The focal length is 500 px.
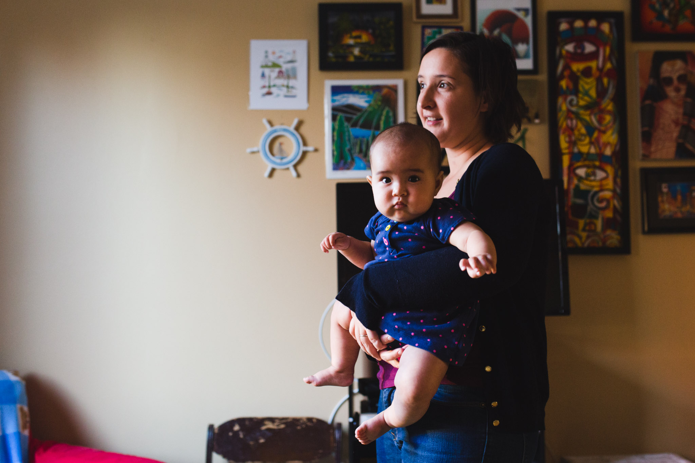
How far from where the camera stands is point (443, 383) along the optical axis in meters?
0.86

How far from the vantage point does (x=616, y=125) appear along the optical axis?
8.53 ft

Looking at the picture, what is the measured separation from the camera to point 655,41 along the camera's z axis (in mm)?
2652

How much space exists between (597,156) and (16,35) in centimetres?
313

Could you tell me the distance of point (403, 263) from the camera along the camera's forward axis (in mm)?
859

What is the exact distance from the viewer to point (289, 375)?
8.36ft

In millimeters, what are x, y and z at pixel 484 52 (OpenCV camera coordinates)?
(279, -367, 1013)

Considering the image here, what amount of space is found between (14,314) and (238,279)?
1.18 m

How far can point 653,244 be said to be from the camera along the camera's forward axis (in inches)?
103

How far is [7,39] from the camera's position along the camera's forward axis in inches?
103

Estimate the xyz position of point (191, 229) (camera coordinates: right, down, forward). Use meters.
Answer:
(-0.81, -0.01, 2.58)

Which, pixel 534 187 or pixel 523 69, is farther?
pixel 523 69

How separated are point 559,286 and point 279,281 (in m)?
1.35

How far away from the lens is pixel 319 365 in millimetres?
2549

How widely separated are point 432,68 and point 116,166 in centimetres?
210

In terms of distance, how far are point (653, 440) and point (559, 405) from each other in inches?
20.8

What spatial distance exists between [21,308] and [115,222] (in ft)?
2.18

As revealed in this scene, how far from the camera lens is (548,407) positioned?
100 inches

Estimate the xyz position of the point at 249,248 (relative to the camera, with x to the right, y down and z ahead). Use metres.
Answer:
(-0.51, 0.09, 2.58)

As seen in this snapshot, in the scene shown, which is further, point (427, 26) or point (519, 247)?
point (427, 26)

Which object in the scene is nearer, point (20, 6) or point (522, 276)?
point (522, 276)
